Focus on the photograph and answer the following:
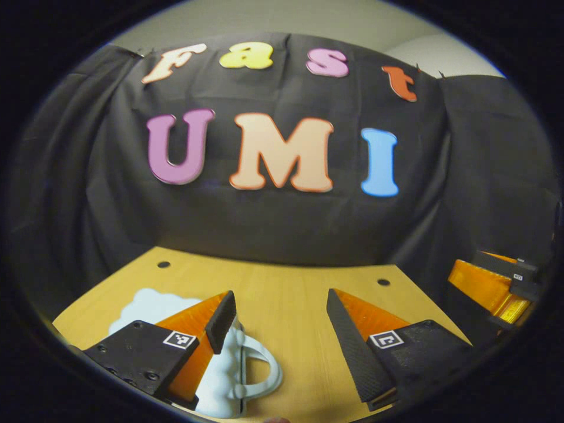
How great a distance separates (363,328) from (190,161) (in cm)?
65.9

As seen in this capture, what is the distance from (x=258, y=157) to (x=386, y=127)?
50.5 cm

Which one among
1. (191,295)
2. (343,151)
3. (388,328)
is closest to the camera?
(388,328)

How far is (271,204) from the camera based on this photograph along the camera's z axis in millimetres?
629

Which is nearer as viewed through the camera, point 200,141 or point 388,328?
point 388,328

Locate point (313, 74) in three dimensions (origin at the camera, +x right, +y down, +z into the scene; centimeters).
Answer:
(11.4, -57.5, 51.2)

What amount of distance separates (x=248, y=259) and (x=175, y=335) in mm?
640

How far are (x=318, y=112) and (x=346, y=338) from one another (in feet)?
2.180

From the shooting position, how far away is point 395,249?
0.712m

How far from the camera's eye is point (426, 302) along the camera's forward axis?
422mm

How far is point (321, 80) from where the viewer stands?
519mm

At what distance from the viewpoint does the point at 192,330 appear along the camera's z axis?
7.9cm

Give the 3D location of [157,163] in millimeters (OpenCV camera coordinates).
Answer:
(-459, -206, 561)

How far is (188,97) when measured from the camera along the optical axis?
503mm

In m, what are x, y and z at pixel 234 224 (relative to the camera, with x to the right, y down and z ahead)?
(-0.169, 0.050, 0.644)

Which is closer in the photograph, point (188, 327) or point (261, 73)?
point (188, 327)

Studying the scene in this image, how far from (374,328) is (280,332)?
37.2cm

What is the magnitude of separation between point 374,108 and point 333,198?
0.438 metres

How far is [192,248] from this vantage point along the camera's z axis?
0.667 meters

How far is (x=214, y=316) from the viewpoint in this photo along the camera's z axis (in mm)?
100

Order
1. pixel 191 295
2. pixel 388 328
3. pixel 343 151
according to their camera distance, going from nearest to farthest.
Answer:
1. pixel 388 328
2. pixel 191 295
3. pixel 343 151

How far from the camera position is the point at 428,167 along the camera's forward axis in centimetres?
63.1

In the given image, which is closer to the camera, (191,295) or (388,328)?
(388,328)
